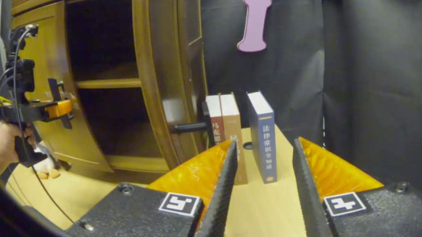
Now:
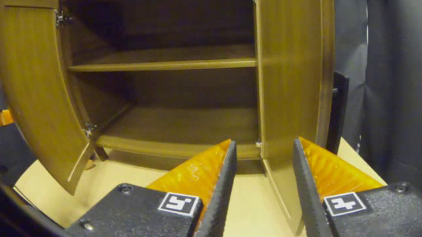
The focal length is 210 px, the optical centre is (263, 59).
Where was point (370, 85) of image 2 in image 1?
[328, 93]
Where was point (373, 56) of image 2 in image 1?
[330, 63]
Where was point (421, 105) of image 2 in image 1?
[380, 114]
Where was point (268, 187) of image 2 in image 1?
hidden
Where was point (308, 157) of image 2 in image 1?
on the gripper
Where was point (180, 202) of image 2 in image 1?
on the gripper
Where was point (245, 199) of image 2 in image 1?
hidden
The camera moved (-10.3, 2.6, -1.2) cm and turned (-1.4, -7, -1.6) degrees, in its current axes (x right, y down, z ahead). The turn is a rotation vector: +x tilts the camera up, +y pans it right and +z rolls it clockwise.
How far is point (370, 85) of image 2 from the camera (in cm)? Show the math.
Match in image 1: (328, 93)
Lens distortion: too large to triangulate
Depth by eye ≈ 90.3 cm
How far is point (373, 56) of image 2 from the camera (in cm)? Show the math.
Match in image 1: (330, 63)
Lens distortion: too large to triangulate
Depth by eye ≈ 86.8 cm
